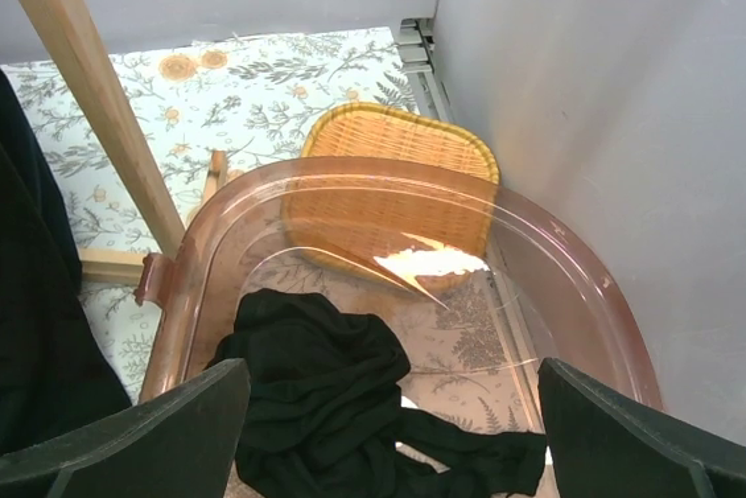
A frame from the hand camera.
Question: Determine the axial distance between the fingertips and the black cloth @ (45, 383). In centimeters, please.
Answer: 11.7

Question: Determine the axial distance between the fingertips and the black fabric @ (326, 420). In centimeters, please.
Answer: 8.7

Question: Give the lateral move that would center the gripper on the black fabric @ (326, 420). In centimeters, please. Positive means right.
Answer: -4.7

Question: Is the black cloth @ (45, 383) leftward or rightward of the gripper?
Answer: left

